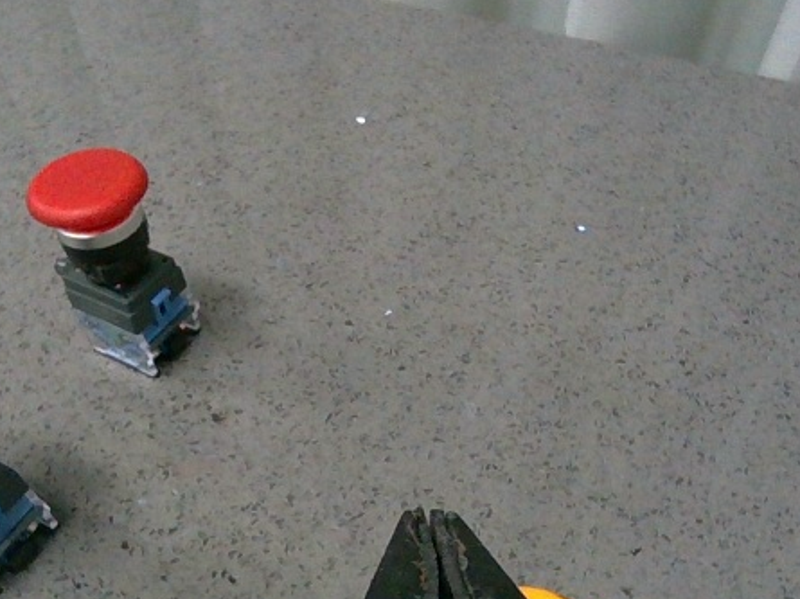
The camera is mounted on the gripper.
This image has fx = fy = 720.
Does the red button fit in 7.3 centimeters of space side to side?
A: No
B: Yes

B

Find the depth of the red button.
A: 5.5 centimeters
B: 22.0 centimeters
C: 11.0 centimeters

B

